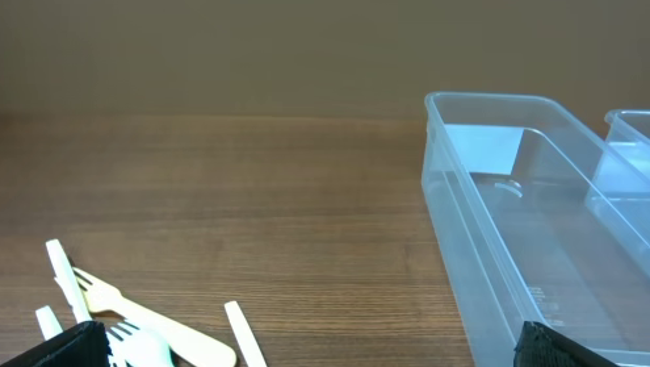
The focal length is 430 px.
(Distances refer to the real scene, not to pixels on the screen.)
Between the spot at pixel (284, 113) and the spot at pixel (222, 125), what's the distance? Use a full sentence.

The vector from the spot at pixel (284, 113) to the spot at pixel (222, 125) has a length of 9.1 centimetres.

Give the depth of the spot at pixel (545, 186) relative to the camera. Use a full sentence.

The camera is separated from the spot at pixel (545, 186) by 44.6 centimetres.

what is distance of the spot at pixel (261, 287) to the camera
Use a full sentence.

From the viewpoint of this photo, the spot at pixel (261, 287) is 33.4 centimetres away.

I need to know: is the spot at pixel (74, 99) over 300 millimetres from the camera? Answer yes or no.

Yes.

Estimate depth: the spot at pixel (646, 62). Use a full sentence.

In camera coordinates, the spot at pixel (646, 62) has a depth of 59.2 centimetres.

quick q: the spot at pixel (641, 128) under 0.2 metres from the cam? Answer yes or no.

No.

